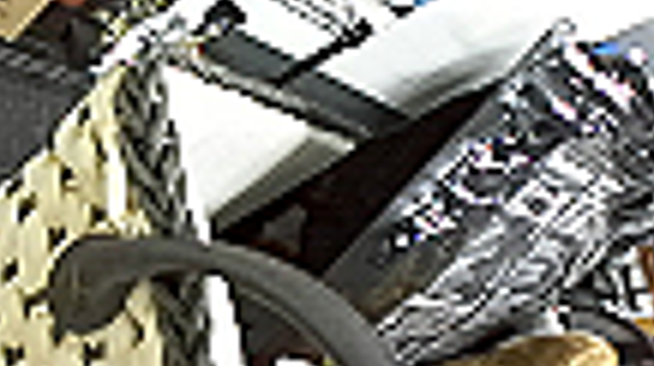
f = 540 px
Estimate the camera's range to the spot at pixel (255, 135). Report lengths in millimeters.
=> 233 mm.
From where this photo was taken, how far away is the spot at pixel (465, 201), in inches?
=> 10.2 in.
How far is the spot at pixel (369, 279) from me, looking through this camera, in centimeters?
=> 25.4 cm.
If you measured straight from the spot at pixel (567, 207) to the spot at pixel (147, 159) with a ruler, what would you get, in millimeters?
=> 236 mm.
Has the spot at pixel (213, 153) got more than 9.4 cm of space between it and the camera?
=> Yep.
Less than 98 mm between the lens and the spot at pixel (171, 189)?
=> Nope.
